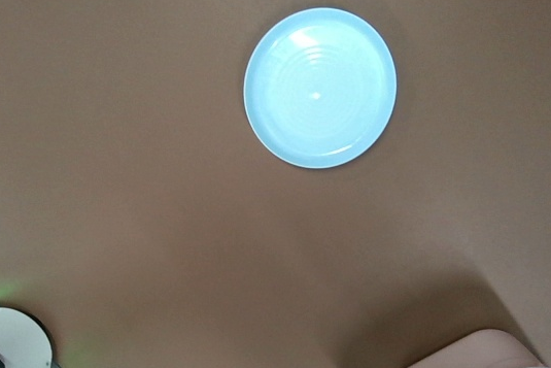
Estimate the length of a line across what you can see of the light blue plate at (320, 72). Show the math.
Physical span ≈ 18.6 cm
Edge pixels: (244, 88), (395, 88)
Apparent span = 395 - 244 = 151 px
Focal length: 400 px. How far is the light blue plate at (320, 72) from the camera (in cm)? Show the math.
Distance = focal length × physical span / apparent span = 400 × 18.6 / 151 = 49.3 cm
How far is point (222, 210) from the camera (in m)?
0.574
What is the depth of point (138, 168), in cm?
57.0
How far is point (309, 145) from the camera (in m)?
0.524
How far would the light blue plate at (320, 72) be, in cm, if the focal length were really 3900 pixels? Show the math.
Distance = focal length × physical span / apparent span = 3900 × 18.6 / 151 = 480.4 cm
